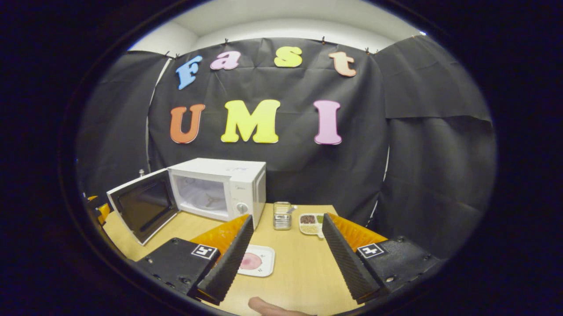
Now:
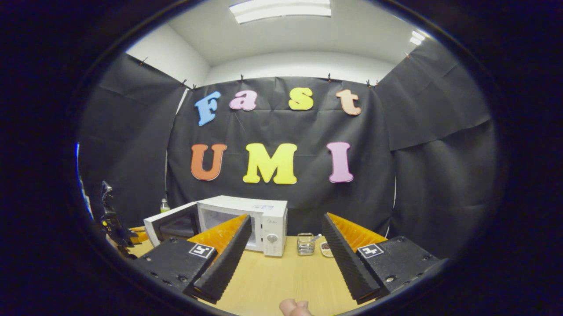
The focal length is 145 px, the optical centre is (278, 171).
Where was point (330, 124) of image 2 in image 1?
[320, 82]
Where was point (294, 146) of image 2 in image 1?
[277, 102]
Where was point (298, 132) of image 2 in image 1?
[283, 88]
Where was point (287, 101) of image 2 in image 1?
[273, 59]
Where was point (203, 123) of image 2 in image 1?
[183, 87]
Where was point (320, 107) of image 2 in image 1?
[310, 66]
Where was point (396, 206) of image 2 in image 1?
[387, 180]
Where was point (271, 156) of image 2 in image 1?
[251, 113]
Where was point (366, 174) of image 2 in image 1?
[356, 138]
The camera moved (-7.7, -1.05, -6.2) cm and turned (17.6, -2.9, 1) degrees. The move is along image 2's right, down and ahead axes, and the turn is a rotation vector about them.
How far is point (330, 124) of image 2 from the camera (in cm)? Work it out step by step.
Same point in image 1: (320, 82)
Lens distortion: too large to triangulate
Depth by eye ≈ 90.0 cm
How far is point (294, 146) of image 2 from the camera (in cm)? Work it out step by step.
Same point in image 1: (277, 102)
Lens distortion: too large to triangulate
Depth by eye ≈ 93.7 cm
